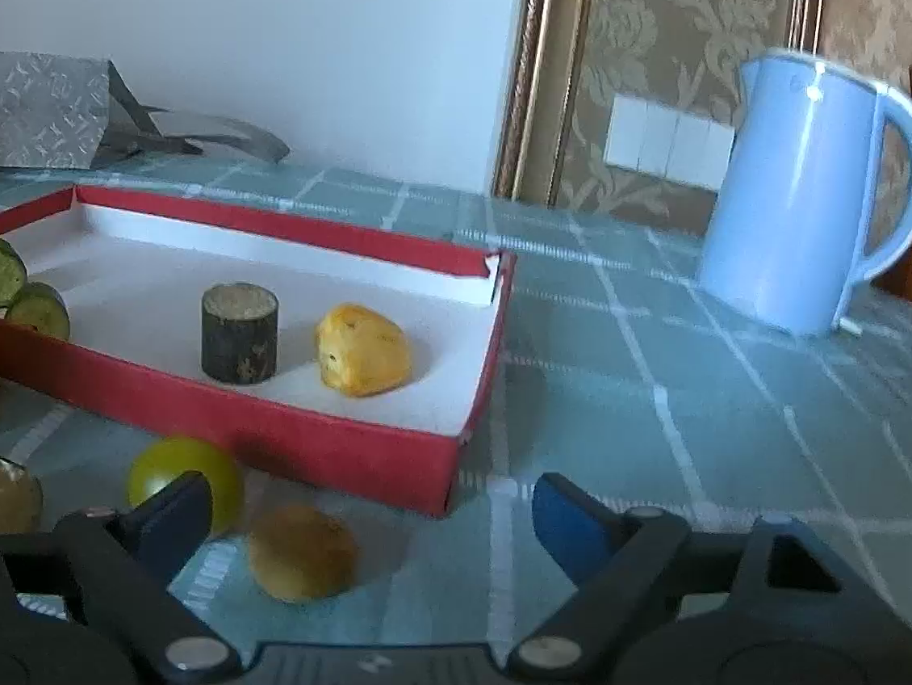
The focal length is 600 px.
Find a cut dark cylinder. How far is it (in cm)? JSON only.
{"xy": [240, 315], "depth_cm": 25.3}
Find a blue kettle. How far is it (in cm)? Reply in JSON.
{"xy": [784, 253], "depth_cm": 41.4}
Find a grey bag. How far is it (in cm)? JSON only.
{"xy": [30, 111], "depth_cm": 53.4}
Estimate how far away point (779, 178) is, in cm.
40.7
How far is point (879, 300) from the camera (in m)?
0.58
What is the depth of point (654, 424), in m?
0.28
